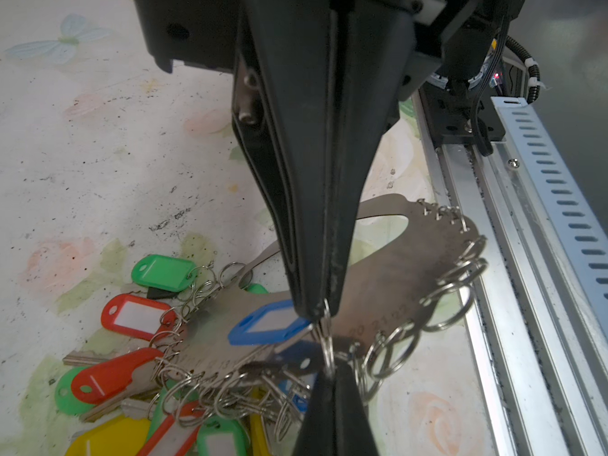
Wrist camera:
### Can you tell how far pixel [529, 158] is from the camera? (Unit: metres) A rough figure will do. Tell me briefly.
The distance between the lens and pixel [529, 158] is 0.26 m.

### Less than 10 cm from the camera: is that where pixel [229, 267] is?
no

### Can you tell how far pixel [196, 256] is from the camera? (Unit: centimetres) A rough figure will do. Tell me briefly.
In camera coordinates, pixel [196, 256] has a depth of 23 cm.

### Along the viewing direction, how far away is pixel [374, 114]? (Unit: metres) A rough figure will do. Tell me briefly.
Relative to the camera, pixel [374, 114] sits at a depth of 0.08 m.

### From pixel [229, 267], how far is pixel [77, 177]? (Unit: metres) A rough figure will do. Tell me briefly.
The distance from pixel [229, 267] to pixel [77, 177] is 0.16 m.

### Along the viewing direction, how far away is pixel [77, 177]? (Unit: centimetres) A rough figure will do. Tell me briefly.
Relative to the camera, pixel [77, 177] sits at a depth of 28 cm.

